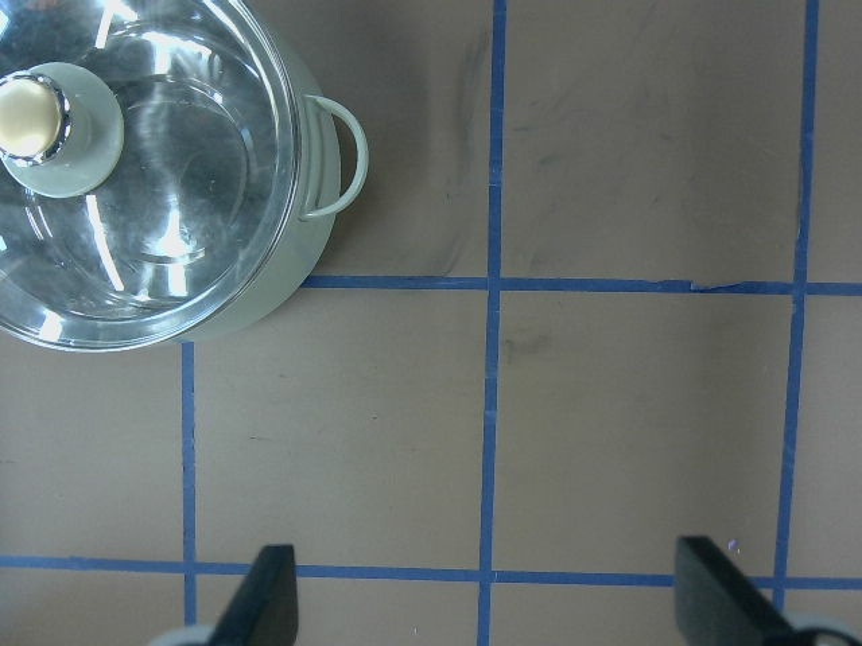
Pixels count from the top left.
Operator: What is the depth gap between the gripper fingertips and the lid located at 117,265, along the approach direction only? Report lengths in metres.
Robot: 0.223 metres.
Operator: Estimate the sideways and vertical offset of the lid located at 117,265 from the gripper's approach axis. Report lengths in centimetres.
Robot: Left 20.4 centimetres; up 7.3 centimetres.
